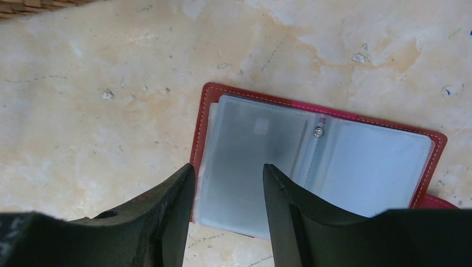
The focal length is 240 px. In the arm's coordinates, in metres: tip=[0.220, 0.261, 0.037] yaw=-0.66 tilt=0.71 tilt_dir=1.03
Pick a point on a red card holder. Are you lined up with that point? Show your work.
Red card holder: pixel (425, 200)
Spot straight below the gripper: (232, 162)
Gap right in the image ~ 0.130 m
Gap up in the image ~ -0.023 m
Image right, in the arm's axes = (cos(yaw), sin(yaw)) = (cos(-0.66), sin(-0.66)) = (0.790, -0.613)
Image up, in the arm's axes = (-sin(yaw), cos(yaw)) = (0.613, 0.790)
Move = gap right * image right + gap up * image up = 0.130 * (0.790, -0.613) + (-0.023) * (0.613, 0.790) = (0.089, -0.098) m
New position = tip + move = (0.220, 0.261) + (0.089, -0.098) = (0.309, 0.163) m
Distance to move = sqrt(0.089**2 + (-0.098)**2) = 0.132 m
Lined up (within 0.02 m)? 0.132 >= 0.02, so no
